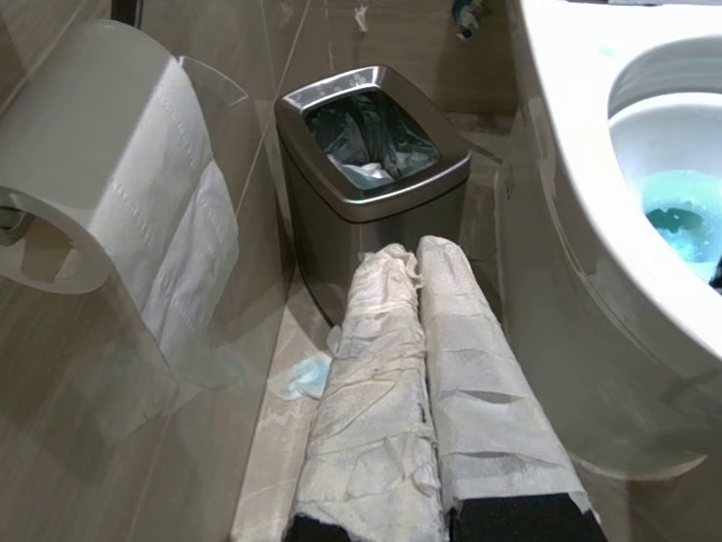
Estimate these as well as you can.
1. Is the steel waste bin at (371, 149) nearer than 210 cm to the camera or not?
Yes.
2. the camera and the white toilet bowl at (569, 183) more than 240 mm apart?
Yes.
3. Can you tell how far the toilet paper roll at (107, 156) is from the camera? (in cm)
23.0 cm.
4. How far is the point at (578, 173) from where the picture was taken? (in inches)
19.8 in.
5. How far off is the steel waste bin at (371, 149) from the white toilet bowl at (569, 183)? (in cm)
39.9 cm.
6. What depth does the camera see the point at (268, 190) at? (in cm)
80.4 cm.
